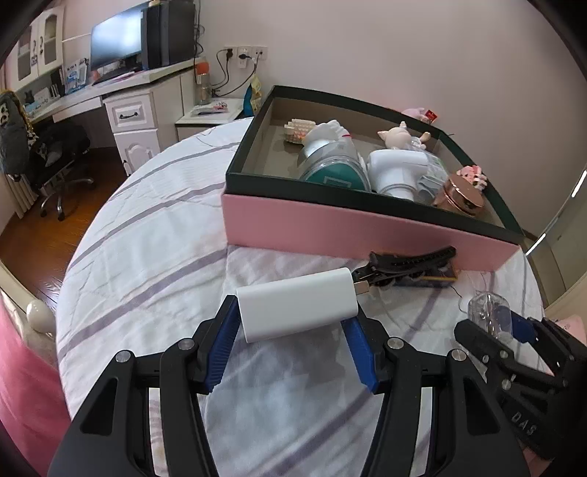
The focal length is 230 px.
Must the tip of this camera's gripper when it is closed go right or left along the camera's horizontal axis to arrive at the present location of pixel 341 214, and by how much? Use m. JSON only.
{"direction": "right", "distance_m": 0.031}

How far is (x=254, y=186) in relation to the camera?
120mm

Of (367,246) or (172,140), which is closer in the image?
(367,246)

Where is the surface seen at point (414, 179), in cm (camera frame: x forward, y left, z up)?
(17.3, -11.1, 5.5)

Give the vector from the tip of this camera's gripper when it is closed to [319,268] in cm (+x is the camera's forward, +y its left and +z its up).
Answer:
(2.2, -2.2, 1.7)

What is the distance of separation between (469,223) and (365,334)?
123 millimetres

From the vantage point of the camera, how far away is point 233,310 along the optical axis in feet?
0.323

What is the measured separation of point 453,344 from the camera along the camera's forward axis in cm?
12.2

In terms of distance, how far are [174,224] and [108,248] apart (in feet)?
0.195

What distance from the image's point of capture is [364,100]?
1.072 metres

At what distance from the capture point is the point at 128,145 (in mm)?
822

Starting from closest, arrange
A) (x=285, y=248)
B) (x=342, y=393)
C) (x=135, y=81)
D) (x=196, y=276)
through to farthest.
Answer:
(x=342, y=393) < (x=196, y=276) < (x=285, y=248) < (x=135, y=81)

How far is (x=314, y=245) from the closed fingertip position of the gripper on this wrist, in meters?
0.042

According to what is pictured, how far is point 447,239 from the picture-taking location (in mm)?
137

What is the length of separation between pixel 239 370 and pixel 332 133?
197mm

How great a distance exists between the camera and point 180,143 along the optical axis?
23.9 centimetres

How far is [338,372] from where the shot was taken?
0.357 feet

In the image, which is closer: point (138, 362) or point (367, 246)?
point (138, 362)

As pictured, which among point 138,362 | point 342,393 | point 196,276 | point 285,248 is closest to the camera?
point 138,362

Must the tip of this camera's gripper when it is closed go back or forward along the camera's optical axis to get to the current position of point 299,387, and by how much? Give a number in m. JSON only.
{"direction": "back", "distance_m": 0.029}

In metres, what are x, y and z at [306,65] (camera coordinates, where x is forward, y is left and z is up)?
(0.953, -0.099, 0.961)

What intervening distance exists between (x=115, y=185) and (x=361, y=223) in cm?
166.9

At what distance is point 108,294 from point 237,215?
0.105 metres

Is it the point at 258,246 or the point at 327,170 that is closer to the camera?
the point at 327,170

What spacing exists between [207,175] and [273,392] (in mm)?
186

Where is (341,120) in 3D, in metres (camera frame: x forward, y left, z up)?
(0.289, -0.077, 0.177)

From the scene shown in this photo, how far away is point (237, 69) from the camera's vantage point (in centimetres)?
97.9
